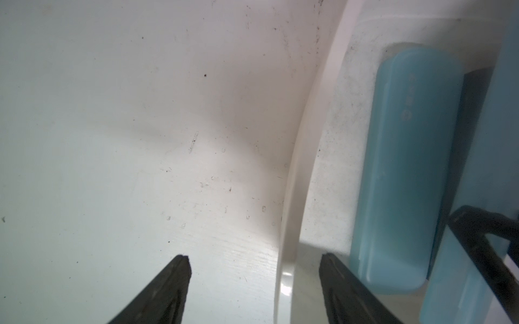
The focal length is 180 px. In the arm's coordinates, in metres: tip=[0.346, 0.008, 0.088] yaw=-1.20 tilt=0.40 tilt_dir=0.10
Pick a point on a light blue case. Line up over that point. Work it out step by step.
Light blue case: at (419, 83)
Where the gripper would land: (247, 209)
Gap right in the image ≈ 0.146 m
Gap up in the image ≈ 0.105 m
Image right, in the arm's axes = (cos(yaw), sin(yaw)) = (cos(-1.20), sin(-1.20)) = (0.362, -0.932)
Image up, in the arm's axes = (-sin(yaw), cos(yaw)) = (0.932, 0.362)
Move = gap right × image right + gap up × image up = 0.146 × (0.362, -0.932) + 0.105 × (0.932, 0.362) = (0.151, -0.098) m
Target = tip + move = (0.346, 0.008) + (0.151, -0.098) = (0.497, -0.090) m
Length of the move = √(0.151² + (-0.098)²) = 0.180 m
Lined up before moving (within 0.02 m)? 0.180 ≥ 0.02, so no
